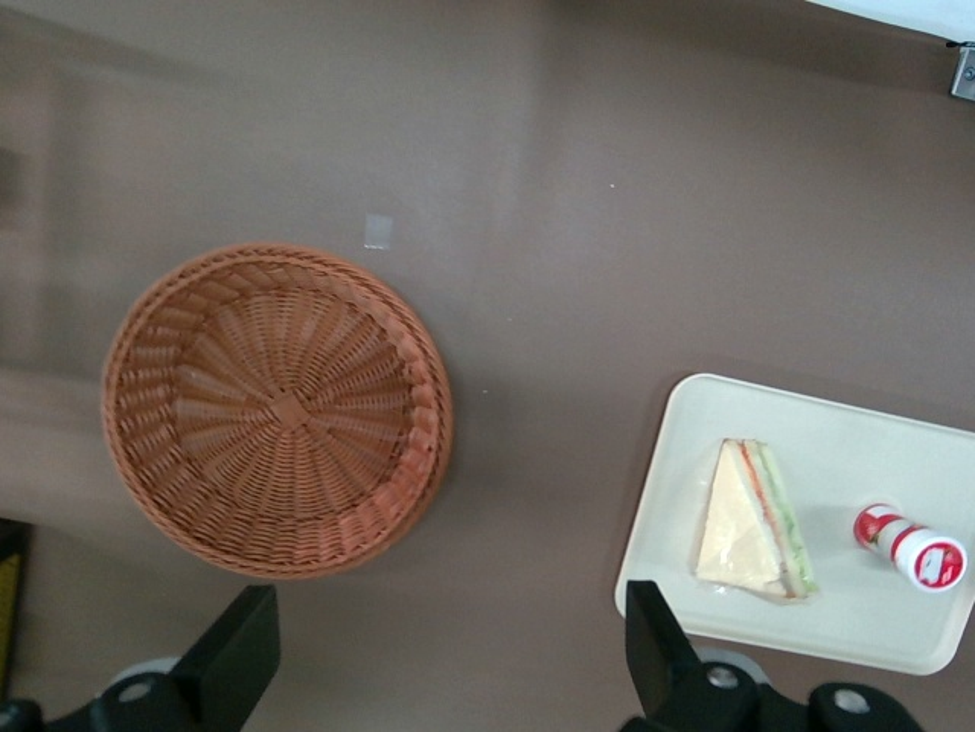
- Is the reddish-brown wicker basket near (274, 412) left or right of the robot hand?
- Left, that's it.
- Forward distance along the tool axis, fingertips to the reddish-brown wicker basket? Measure in centimetres. No need to be exact.
- Roughly 38 cm ahead of the tips.
